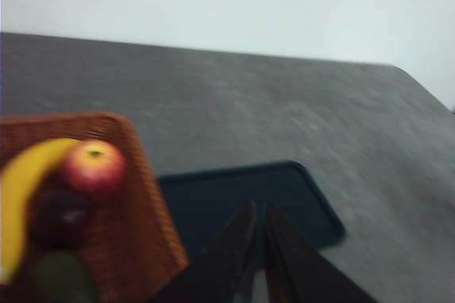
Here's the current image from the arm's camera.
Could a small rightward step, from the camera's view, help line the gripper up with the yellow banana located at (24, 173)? No
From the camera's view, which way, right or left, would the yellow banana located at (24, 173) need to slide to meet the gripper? Right
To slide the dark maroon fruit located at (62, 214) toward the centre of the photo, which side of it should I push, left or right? Left
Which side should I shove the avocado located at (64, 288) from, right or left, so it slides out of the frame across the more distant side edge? Left
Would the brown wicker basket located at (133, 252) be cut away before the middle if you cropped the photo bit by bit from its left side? Yes
